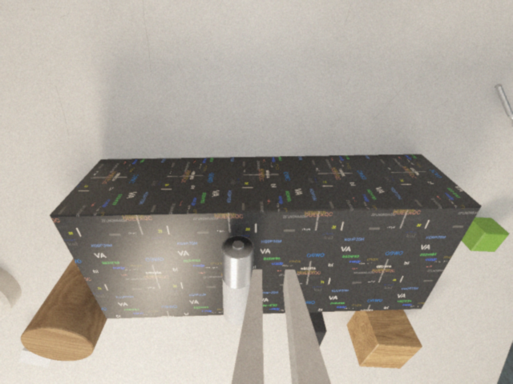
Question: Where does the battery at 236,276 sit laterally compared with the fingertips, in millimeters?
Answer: 19 to the left

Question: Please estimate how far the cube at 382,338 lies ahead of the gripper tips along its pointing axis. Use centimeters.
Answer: 5.7

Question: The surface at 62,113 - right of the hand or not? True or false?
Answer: False

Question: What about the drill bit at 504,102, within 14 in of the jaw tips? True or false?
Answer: True

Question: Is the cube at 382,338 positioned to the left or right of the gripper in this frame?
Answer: right

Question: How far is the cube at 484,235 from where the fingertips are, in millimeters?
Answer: 205

